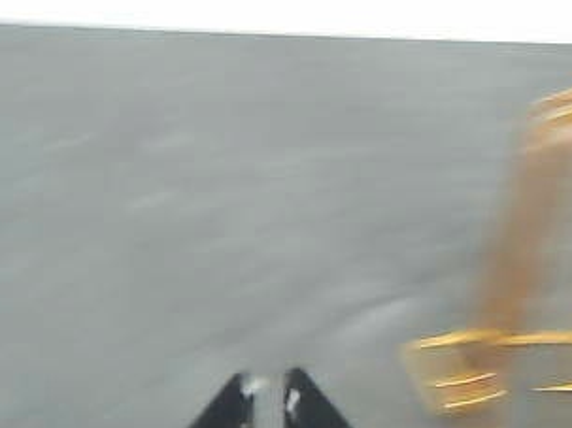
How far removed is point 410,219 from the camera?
21.20 inches

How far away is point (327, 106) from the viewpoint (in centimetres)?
65.5

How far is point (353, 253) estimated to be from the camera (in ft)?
1.645

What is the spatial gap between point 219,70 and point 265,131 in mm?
101

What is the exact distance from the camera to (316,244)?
1.652 feet

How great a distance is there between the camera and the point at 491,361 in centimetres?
43.9

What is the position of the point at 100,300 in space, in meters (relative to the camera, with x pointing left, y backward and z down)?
(0.095, -0.437, 0.044)

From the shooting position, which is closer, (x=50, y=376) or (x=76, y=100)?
(x=50, y=376)

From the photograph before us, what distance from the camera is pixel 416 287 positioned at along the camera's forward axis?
481mm

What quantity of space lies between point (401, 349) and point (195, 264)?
0.121 meters

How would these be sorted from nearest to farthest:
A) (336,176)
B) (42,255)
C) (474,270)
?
1. (42,255)
2. (474,270)
3. (336,176)

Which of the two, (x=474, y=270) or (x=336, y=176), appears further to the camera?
(x=336, y=176)

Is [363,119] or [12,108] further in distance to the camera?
[363,119]

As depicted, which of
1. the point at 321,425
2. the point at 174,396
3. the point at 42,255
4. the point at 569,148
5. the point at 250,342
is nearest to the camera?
the point at 321,425

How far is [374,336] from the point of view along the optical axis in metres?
0.443

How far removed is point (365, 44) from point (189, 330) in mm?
419

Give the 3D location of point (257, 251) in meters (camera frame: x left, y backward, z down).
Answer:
(0.016, -0.491, 0.022)

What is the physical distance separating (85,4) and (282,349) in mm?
418

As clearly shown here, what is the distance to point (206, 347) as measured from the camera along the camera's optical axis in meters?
0.420

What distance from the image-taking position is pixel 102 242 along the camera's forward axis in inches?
18.83

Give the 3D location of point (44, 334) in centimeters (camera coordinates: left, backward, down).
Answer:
(11.6, -41.2, 5.8)

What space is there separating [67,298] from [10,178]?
4.71 inches

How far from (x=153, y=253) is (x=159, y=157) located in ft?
0.344
